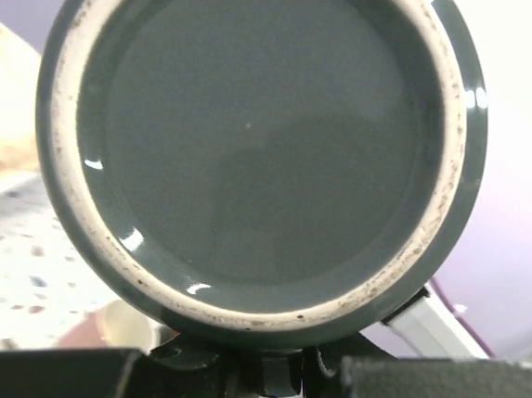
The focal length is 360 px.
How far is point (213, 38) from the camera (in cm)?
7.1
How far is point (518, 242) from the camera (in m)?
0.654
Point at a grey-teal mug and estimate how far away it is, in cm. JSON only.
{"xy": [263, 161], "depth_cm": 7.5}
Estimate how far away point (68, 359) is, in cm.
3.3
